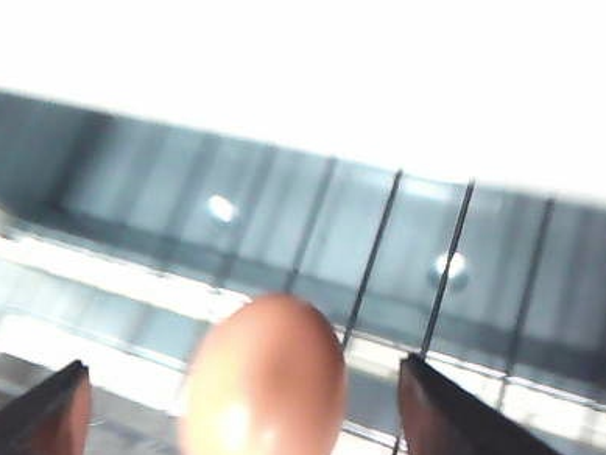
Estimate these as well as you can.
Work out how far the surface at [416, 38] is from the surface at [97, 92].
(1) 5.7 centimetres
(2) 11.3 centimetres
1
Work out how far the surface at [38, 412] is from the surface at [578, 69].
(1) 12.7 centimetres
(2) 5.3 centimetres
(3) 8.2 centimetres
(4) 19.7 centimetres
3
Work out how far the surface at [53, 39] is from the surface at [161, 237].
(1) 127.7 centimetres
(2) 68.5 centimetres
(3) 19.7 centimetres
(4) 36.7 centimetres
3
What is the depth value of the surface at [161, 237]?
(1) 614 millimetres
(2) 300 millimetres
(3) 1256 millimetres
2
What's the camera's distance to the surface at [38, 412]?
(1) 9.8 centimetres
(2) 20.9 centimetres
1
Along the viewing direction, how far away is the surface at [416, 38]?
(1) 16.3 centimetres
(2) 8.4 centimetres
2
